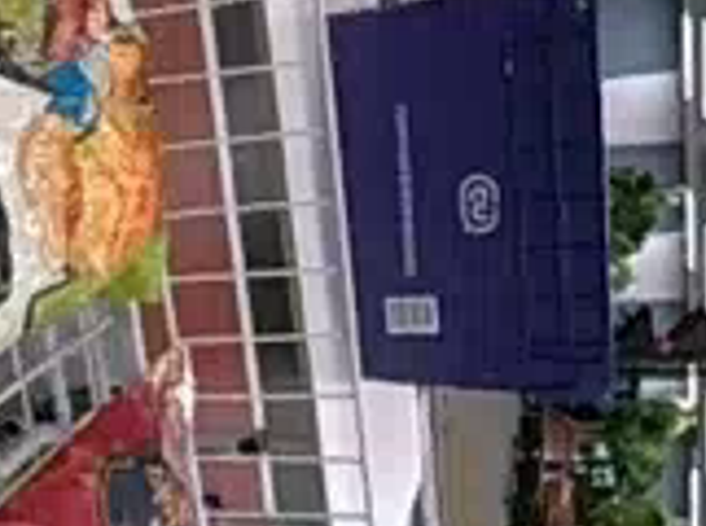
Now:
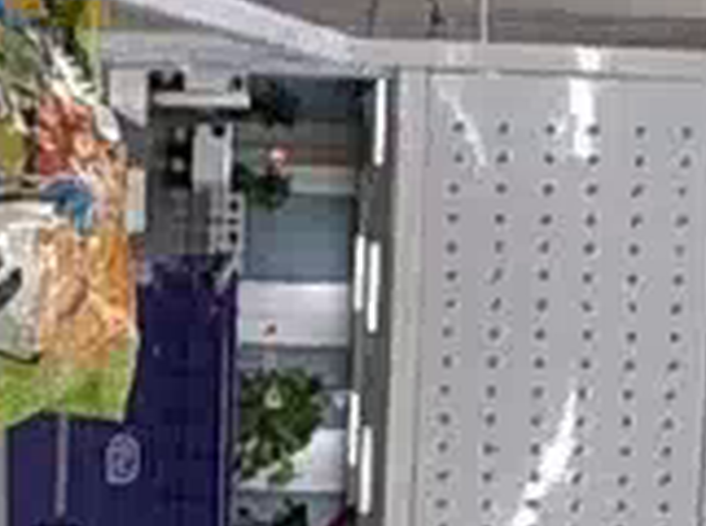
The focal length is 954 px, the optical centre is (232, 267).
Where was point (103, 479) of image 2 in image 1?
[458, 230]
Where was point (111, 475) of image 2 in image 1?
[468, 224]
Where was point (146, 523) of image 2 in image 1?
[515, 278]
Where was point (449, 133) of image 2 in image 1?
out of view
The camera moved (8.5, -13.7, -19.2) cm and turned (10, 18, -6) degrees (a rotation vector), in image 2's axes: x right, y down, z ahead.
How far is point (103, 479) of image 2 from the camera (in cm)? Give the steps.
Match in image 1: (458, 230)
Lens distortion: small
Without the rotation = (458, 230) rotated by (-10, -18, 6) degrees = (148, 405)
Shift in y = 405 - 479 = -74 px
Pixels from centre = 405 - 267 = 138 px
Depth = (focal length × move down - pixels from centre × move ahead) / shift = (954 × (-13.7) - 138 × (-19.2)) / (-74) = (-13069.8 - (-2649.6)) / (-74) = -10420.2 / (-74) = 140.8 cm
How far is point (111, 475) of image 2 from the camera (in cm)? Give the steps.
Match in image 1: (468, 224)
Lens distortion: small
Without the rotation = (468, 224) rotated by (-10, -18, 6) degrees = (158, 400)
Shift in y = 400 - 475 = -75 px
Pixels from centre = 400 - 267 = 133 px
Depth = (focal length × move down - pixels from centre × move ahead) / shift = (954 × (-13.7) - 133 × (-19.2)) / (-75) = (-13069.8 - (-2553.6)) / (-75) = -10516.2 / (-75) = 140.2 cm
